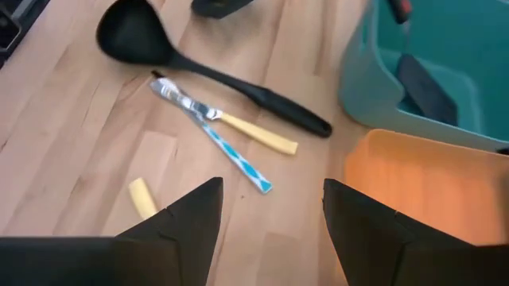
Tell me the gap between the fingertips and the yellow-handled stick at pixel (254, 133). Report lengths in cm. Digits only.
23.7

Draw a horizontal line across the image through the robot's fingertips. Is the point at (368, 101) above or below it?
above

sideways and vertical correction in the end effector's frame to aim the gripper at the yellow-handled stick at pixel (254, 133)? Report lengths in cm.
0.9 left, 5.0 down

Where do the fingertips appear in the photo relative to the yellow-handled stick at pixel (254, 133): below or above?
below

